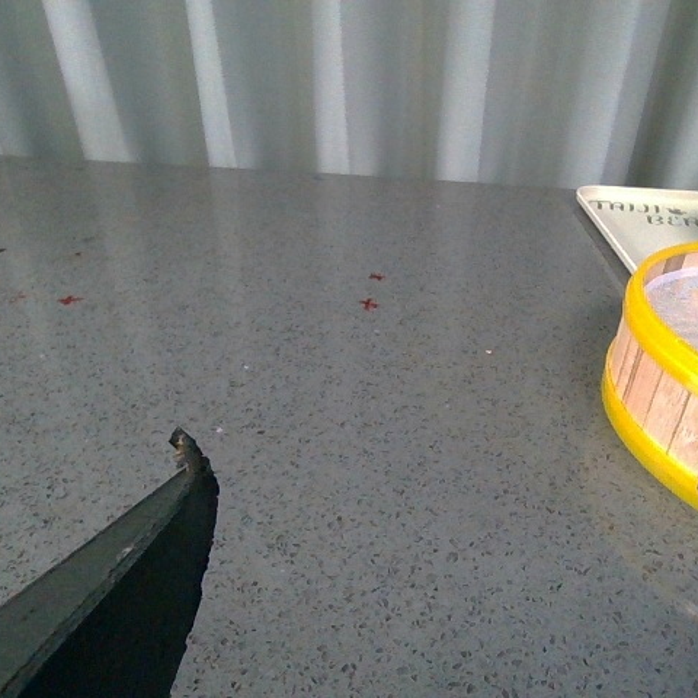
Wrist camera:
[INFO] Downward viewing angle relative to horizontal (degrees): 31
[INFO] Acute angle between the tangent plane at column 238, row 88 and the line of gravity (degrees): 2
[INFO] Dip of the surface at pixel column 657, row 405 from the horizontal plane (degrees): 89
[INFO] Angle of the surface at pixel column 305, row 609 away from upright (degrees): 90
